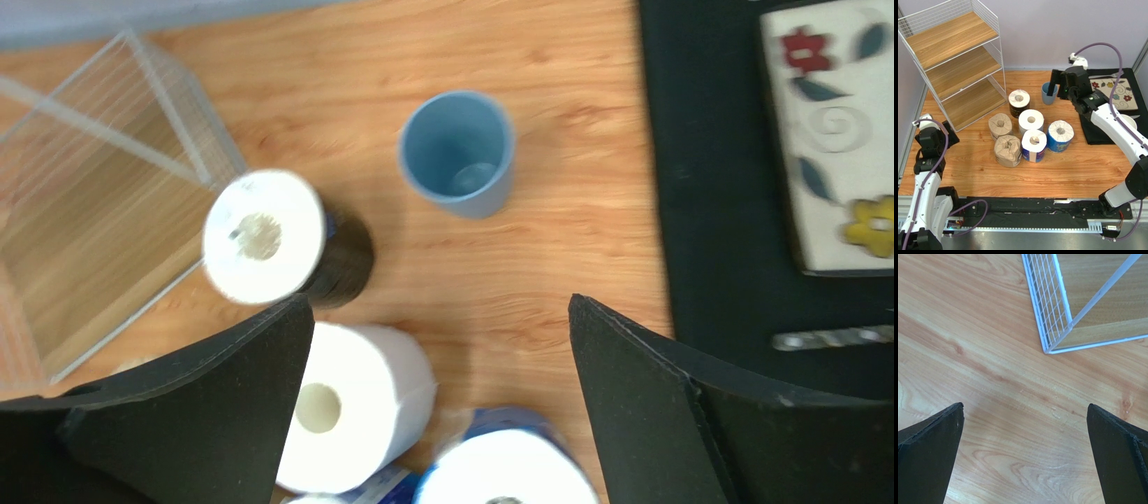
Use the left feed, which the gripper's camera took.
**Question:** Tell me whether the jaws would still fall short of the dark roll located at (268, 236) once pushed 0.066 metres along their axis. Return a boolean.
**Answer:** True

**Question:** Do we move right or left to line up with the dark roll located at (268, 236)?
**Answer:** Left

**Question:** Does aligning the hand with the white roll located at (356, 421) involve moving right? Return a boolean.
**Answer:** False

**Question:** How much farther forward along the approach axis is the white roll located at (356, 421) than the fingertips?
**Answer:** 17 millimetres

